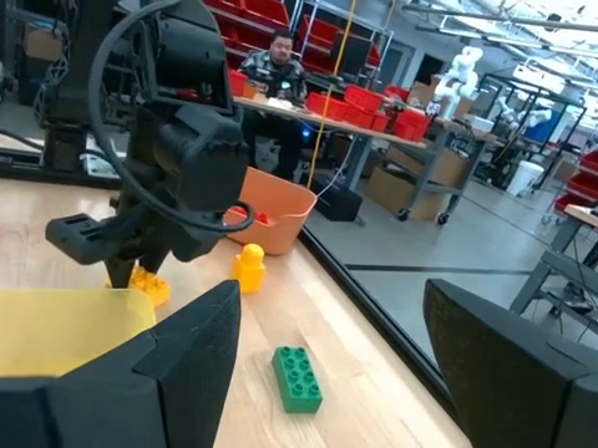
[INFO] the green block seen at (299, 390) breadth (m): 0.034
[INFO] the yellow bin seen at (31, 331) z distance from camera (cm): 31.1
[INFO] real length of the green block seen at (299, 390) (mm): 62
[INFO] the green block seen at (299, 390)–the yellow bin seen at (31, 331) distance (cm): 22.5
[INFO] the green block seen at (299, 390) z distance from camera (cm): 35.9
